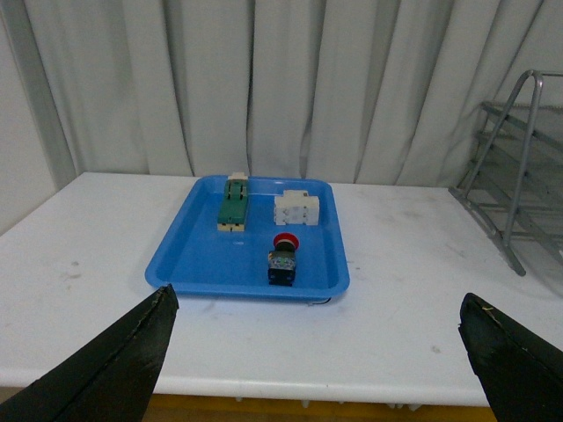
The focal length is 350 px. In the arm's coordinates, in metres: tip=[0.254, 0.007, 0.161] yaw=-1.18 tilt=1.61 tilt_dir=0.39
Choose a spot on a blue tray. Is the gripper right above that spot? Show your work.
Blue tray: pixel (202, 265)
Spot straight below the gripper: below the image
Error right in the image ~ -0.111 m
Error up in the image ~ 0.338 m
Image right, in the arm's axes = (cos(yaw), sin(yaw)) = (cos(-1.18), sin(-1.18)) = (0.381, -0.925)
Image up, in the arm's axes = (-sin(yaw), cos(yaw)) = (0.925, 0.381)
Move = error right * image right + error up * image up = -0.111 * (0.381, -0.925) + 0.338 * (0.925, 0.381) = (0.270, 0.231) m
Target = tip + move = (0.254, 0.007) + (0.270, 0.231) = (0.524, 0.238) m
Distance to move = sqrt(0.270**2 + 0.231**2) = 0.355 m
Lined up (within 0.02 m)? 0.355 >= 0.02, so no
